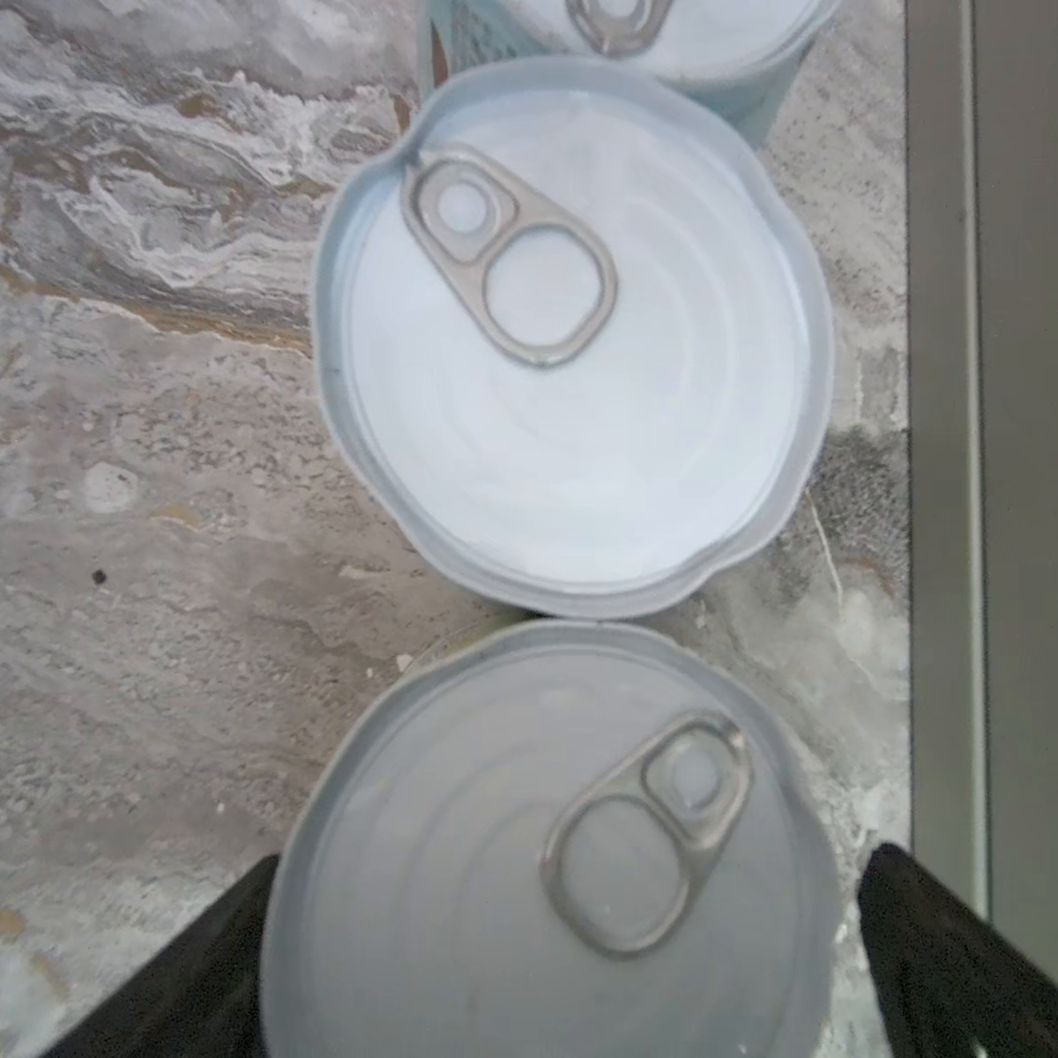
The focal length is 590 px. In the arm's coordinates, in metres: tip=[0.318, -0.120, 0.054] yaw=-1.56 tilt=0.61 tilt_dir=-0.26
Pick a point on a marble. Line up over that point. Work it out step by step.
Marble: pixel (93, 600)
Going straight down, the gripper lands at: (573, 889)
Offset right in the picture ≈ -0.094 m
Offset up in the picture ≈ 0.044 m
Picture right, in the arm's axes = (cos(yaw), sin(yaw)) = (cos(-1.56), sin(-1.56)) = (0.011, -1.000)
Picture up, in the arm's axes = (-sin(yaw), cos(yaw)) = (1.000, 0.011)
Move = offset right * picture right + offset up * picture up = -0.094 * (0.011, -1.000) + 0.044 * (1.000, 0.011) = (0.043, 0.094) m
Target = tip + move = (0.318, -0.120) + (0.043, 0.094) = (0.361, -0.026) m
Distance to move = sqrt(0.043^2 + 0.094^2) = 0.103 m
Lined up before the move (within 0.02 m)? 0.103 >= 0.02, so no
